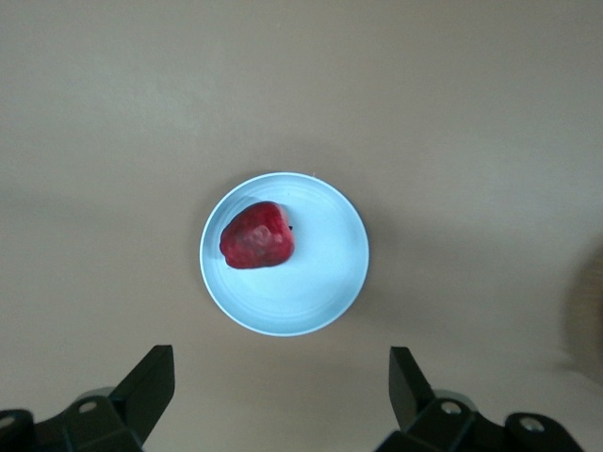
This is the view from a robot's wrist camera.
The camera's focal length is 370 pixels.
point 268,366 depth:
478 mm
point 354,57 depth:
421 mm
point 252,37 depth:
410 mm
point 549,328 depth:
495 mm
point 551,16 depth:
428 mm
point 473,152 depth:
448 mm
